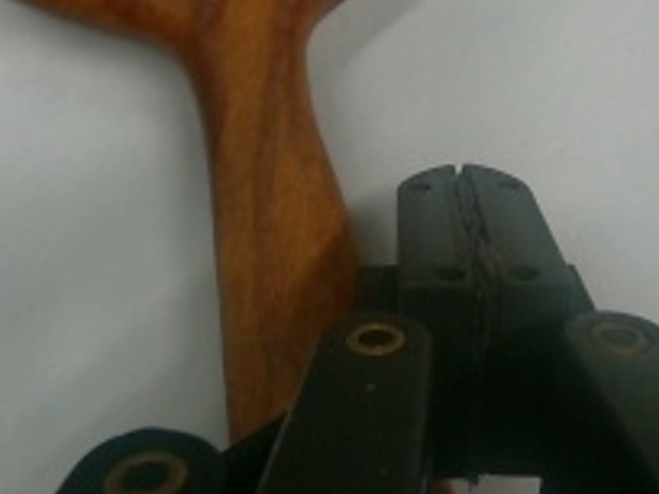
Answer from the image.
Depth to pixel [140, 217], please. (Unit: centimeters)
Answer:
12.3cm
Is pixel [524, 143] set back farther from the camera than pixel [479, 369]?
Answer:
yes
camera to pixel [650, 30] distance pls
(Unit: centimeters)
Answer:
12.5cm
Work out how far pixel [101, 424] is from pixel [140, 217]. (Unit: centimeters)
Answer:
3.4cm
How far from the camera would you say pixel [457, 82] is, in centimeters?
Answer:
12.5cm
Measure pixel [524, 143] to pixel [650, 30], straight line. (Unit: centimeters)
Answer:
3.4cm
